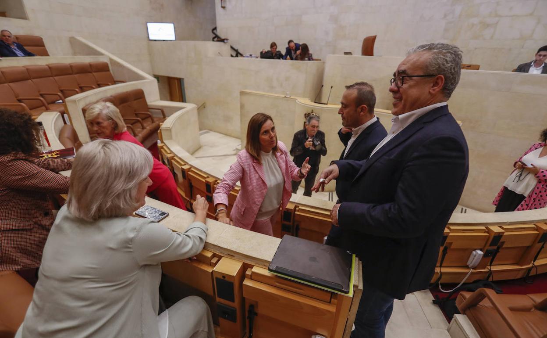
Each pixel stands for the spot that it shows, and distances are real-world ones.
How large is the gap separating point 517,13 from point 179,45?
924cm

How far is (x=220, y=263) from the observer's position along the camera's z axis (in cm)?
108

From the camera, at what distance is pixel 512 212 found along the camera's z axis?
6.99ft

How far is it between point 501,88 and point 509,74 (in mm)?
237

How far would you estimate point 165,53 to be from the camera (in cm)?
890

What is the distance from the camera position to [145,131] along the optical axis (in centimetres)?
492

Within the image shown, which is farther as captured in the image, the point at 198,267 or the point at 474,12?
the point at 474,12

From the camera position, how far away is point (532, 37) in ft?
16.2

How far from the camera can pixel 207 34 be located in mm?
11891

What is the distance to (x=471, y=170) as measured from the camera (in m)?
4.73

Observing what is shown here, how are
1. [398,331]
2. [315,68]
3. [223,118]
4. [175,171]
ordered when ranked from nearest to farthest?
1. [398,331]
2. [175,171]
3. [315,68]
4. [223,118]

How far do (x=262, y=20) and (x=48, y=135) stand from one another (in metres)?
7.99

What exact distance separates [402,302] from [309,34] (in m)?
8.13

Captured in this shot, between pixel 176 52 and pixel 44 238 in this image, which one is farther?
pixel 176 52

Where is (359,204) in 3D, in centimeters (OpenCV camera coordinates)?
(37, 15, 103)

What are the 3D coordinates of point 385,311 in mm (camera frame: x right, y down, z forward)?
(713, 903, 1506)

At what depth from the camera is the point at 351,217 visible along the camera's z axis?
3.38 feet

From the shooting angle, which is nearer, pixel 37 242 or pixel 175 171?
pixel 37 242

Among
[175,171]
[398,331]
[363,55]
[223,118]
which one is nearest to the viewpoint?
[398,331]

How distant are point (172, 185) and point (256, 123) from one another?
0.92 meters

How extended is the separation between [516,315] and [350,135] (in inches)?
68.5

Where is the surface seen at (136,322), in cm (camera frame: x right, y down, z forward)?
(-53, 59, 91)

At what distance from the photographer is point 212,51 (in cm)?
826
